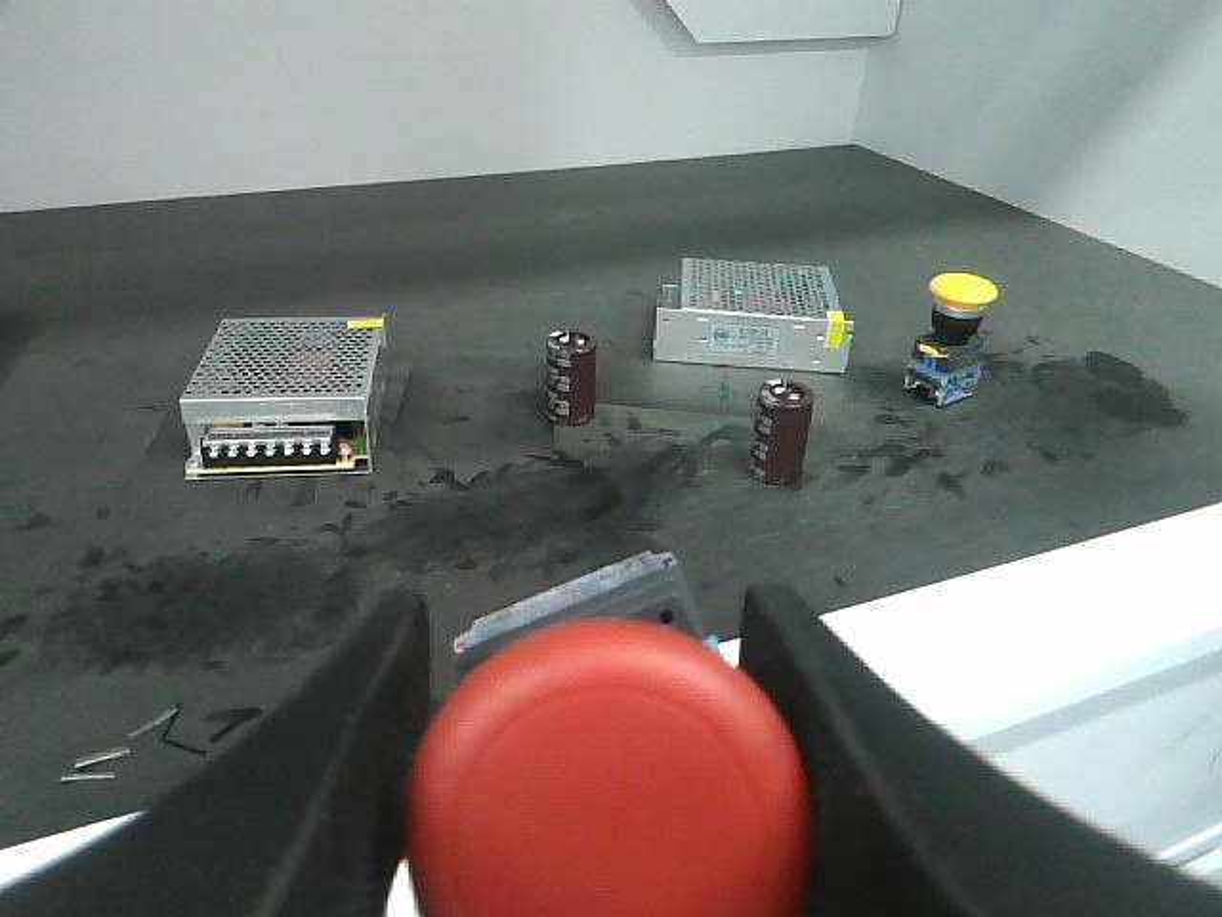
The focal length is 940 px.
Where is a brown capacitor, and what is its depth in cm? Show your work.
Pixel: (787, 402)
Endpoints: (775, 481), (788, 381)
Apparent span = sqrt((788 - 775)^2 + (481 - 381)^2) = 101 px
True span ≈ 5.5 cm
Distance from the camera = focal length * true span / apparent span = 940 * 5.5 / 101 = 51.2 cm
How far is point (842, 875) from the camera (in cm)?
6.3
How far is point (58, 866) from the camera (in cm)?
6.2
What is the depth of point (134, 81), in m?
0.850
